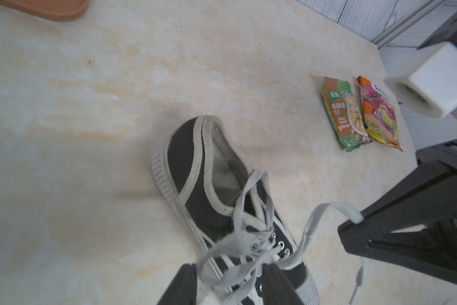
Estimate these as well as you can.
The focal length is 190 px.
For it to be horizontally centred in the picture, the green packet would have to travel to the left.
If the robot picked up the green packet, it would carry it to the shoe by moving it to the left in the frame.
the depth move for the shoe to reach the green packet, relative to the camera, is farther
For the shoe versus the green packet in the camera frame, the vertical direction is down.
